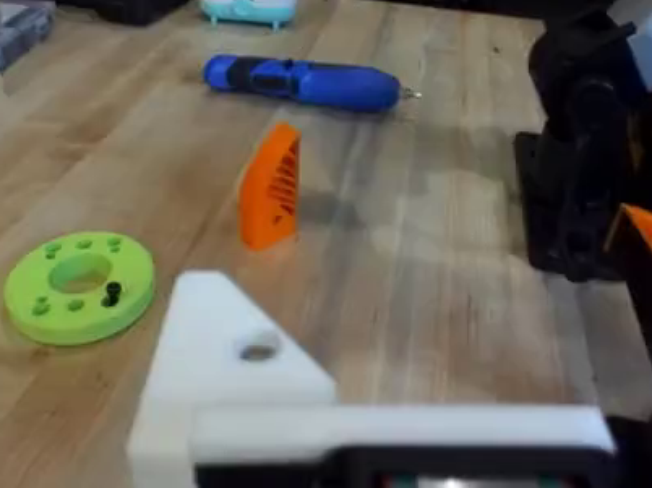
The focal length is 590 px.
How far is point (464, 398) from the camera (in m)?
0.341
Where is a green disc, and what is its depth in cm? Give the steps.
Position in the image: (78, 284)
Edge pixels: (5, 288), (153, 288)
Size in pixels = 153 - 5 = 148 px
Real size ~ 8.8 cm
Distance = focal length * real size / size in pixels = 590 * 8.8 / 148 = 35.1 cm
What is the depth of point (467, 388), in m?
0.347
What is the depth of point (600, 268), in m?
0.422
